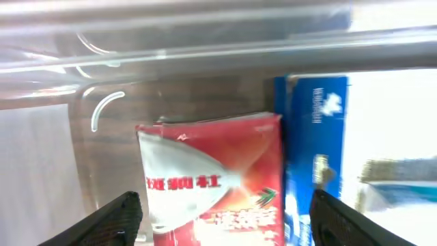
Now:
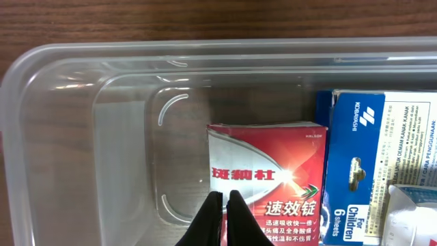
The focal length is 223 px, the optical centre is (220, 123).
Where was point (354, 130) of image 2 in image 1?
[317, 121]
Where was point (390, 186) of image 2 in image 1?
[364, 184]
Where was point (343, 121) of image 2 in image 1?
[302, 112]
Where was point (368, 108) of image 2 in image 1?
[331, 94]
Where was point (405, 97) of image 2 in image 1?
[374, 78]
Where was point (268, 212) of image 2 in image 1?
[217, 226]
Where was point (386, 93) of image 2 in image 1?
[349, 75]
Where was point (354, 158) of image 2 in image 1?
[320, 155]
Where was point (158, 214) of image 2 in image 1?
hidden
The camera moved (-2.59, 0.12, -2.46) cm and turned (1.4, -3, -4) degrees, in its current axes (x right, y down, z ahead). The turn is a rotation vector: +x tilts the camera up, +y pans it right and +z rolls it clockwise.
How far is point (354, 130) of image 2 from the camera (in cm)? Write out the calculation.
Same point in image 1: (317, 121)
Lens distortion: small
Without the rotation = (317, 121) rotated by (-1.4, 3, 4) degrees = (331, 134)
Shift in x = 331 - 354 = -23 px
Pixels from centre = 331 - 220 = 111 px
Depth = (focal length × move right - pixels from centre × move ahead) / shift = (223 × (-2.59) - 111 × (-2.46)) / (-23) = (-577.57 - (-273.06)) / (-23) = -304.51 / (-23) = 13.2 cm
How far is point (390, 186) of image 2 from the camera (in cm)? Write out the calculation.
Same point in image 1: (364, 184)
Lens distortion: small
Without the rotation = (364, 184) rotated by (-1.4, 3, 4) degrees = (377, 203)
Shift in y = 203 - 186 = 17 px
Pixels from centre = 203 - 123 = 80 px
Depth = (focal length × move down - pixels from centre × move ahead) / shift = (223 × 0.12 - 80 × (-2.46)) / 17 = (26.76 - (-196.8)) / 17 = 223.56 / 17 = 13.2 cm
